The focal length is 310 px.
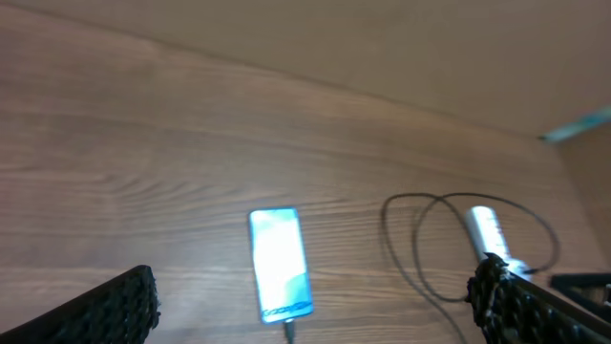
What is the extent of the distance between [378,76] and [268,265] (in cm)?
43.8

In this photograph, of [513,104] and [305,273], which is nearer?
[305,273]

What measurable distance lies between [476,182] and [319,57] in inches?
18.32

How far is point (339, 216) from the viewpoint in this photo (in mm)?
533

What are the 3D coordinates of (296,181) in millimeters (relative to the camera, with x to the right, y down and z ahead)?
(-17, 14, 528)

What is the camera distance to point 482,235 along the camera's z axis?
2.035 feet

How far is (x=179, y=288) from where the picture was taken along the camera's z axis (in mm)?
394

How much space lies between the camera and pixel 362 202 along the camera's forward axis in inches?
22.26

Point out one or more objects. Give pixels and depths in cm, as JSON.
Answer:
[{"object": "cardboard wall", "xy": [382, 39], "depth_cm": 56.0}]

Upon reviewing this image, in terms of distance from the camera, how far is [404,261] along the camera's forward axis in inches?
21.59

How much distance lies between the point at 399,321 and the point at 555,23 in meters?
0.59

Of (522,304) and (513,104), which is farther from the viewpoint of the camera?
(513,104)

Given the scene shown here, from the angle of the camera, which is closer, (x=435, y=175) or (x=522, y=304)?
(x=522, y=304)

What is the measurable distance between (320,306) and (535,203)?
0.66 metres

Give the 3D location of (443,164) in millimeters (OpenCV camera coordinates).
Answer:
(311, -18, 702)

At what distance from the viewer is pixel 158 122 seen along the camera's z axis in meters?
0.47

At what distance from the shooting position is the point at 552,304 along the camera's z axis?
0.219 ft

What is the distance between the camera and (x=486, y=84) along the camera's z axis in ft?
2.24
